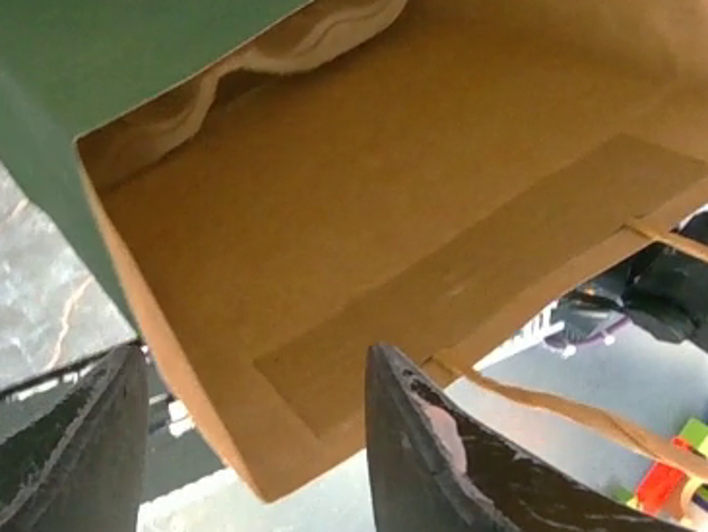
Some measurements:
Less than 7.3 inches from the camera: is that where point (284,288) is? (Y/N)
N

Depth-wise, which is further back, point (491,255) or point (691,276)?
point (691,276)

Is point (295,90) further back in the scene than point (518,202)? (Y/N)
Y

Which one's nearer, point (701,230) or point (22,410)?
point (22,410)

